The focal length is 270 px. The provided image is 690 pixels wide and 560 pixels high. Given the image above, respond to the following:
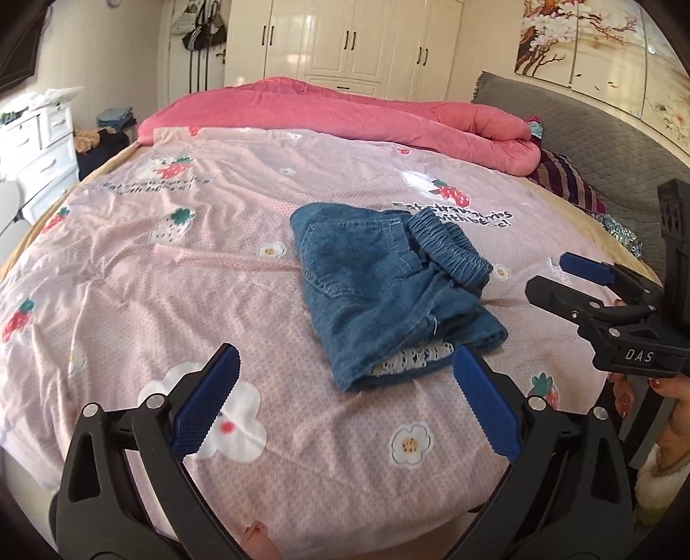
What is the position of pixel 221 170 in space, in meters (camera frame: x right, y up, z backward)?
(-0.238, 0.202, -0.446)

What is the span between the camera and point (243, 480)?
5.00 inches

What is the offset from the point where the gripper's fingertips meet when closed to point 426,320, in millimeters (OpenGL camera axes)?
(55, 4, -41)

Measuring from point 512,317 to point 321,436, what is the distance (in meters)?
0.244

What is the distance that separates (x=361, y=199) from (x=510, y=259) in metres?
0.264

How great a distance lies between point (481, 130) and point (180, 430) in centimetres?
135.7

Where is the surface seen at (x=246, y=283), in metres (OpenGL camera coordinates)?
(-0.097, -0.008, -0.252)

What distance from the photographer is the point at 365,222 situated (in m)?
0.278

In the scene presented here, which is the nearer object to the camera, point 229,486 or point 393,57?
point 229,486

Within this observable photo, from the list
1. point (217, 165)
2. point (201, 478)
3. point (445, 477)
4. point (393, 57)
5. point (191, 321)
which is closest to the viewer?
point (201, 478)

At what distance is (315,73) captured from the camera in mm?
2078

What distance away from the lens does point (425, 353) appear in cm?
19.0

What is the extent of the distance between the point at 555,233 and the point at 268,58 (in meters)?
2.741

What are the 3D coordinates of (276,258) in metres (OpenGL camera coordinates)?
(-0.077, 0.019, -0.292)

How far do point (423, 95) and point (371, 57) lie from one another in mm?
751

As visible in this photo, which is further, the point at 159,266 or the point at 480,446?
the point at 159,266

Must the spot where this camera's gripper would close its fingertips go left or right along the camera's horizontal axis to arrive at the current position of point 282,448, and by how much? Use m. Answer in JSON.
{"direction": "left", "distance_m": 0.041}

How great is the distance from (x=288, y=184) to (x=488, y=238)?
1.164 feet

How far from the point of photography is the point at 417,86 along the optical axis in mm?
2318

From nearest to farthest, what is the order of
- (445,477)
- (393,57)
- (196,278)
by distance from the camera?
(445,477), (196,278), (393,57)

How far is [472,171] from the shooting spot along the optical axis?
0.656 metres

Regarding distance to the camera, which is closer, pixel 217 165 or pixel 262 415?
pixel 262 415

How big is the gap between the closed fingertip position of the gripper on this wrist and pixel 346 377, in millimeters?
46

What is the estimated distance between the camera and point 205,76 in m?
2.164

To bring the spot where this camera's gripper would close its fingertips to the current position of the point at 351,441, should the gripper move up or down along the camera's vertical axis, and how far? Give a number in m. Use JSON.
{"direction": "down", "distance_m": 0.081}

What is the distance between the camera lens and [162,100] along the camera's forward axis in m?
2.166

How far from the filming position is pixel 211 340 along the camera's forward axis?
0.195m
